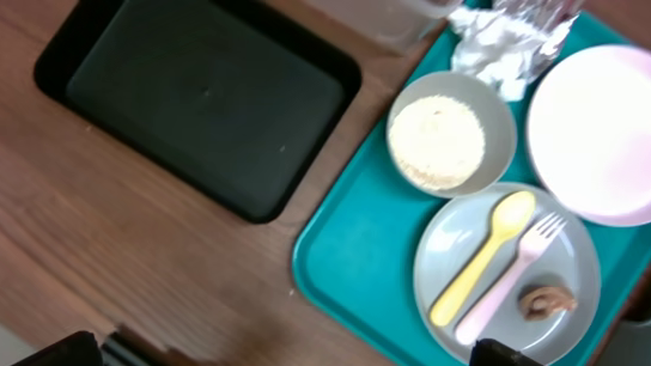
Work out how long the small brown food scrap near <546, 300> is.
5.0 cm
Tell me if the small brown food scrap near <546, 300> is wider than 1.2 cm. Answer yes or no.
Yes
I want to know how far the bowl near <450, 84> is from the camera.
37.6 cm
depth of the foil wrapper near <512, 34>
37.0 cm
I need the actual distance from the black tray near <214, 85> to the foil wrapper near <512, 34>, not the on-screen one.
29.6 cm
